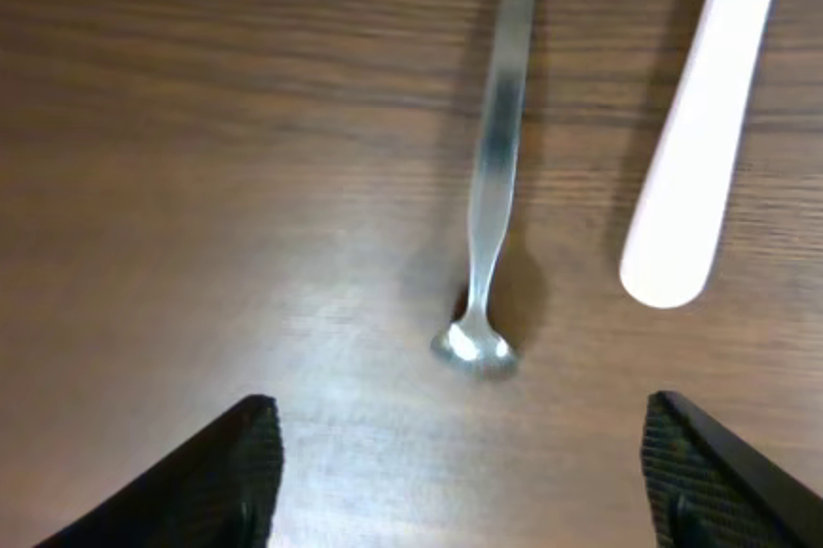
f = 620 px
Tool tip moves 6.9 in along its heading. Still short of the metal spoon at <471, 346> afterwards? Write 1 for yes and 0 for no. 0
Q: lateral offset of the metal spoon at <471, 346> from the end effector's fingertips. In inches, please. Just about 0.1 in to the right.
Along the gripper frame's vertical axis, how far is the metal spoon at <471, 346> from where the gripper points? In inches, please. Move 2.1 in down.
